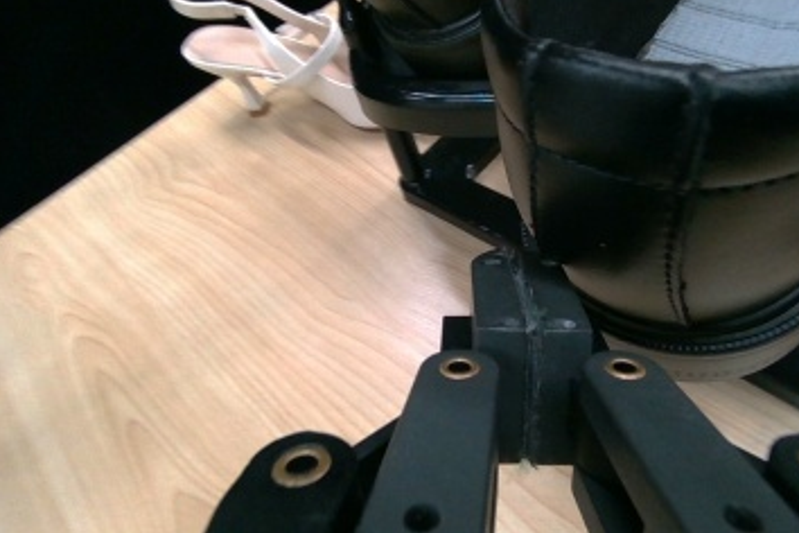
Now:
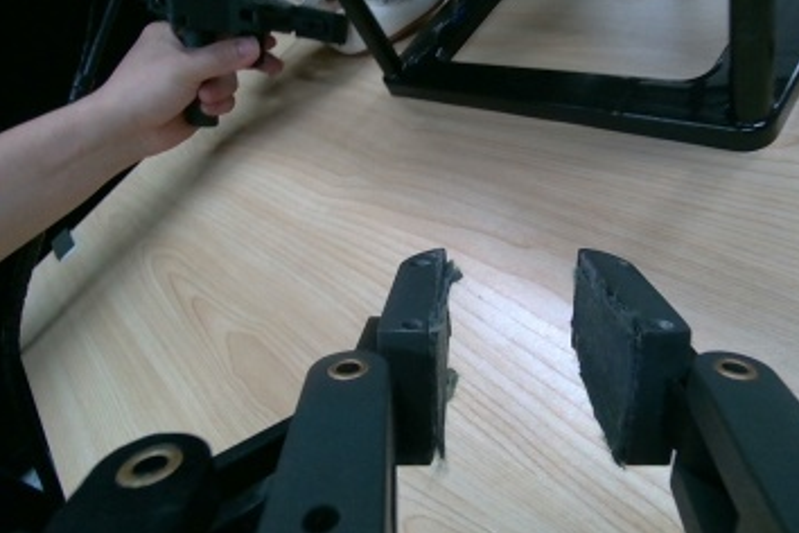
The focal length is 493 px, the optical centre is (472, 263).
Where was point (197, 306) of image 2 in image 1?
[135, 434]
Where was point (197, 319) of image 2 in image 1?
[133, 456]
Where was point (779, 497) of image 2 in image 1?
on the gripper
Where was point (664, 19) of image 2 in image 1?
hidden
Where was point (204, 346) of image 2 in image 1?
[140, 503]
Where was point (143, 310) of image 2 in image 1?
[55, 419]
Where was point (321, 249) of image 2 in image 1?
[309, 399]
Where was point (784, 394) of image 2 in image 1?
on the gripper
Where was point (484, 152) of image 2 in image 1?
hidden
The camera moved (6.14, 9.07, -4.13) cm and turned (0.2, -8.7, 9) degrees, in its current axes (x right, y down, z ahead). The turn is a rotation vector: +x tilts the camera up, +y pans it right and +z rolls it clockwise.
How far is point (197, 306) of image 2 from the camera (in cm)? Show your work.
Match in image 1: (135, 434)
Lens distortion: small
With the camera's turn undone = (135, 434) rotated by (-0.2, 8.7, -9) degrees = (262, 463)
Disparity in y = 463 - 306 = 157 px
Pixels from centre = 463 - 263 = 200 px
Depth = (focal length · move down - pixels from centre · move ahead) / disparity = (493 · 9.07 - 200 · (-4.13)) / 157 = (4471.51 - (-826)) / 157 = 5297.51 / 157 = 33.7 cm
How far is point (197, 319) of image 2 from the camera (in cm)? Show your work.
Match in image 1: (133, 456)
Lens distortion: small
With the camera's turn undone = (133, 456) rotated by (-0.2, 8.7, -9) degrees = (263, 483)
Disparity in y = 483 - 319 = 164 px
Pixels from centre = 483 - 263 = 220 px
Depth = (focal length · move down - pixels from centre · move ahead) / disparity = (493 · 9.07 - 220 · (-4.13)) / 164 = (4471.51 - (-908.6)) / 164 = 5380.11 / 164 = 32.8 cm
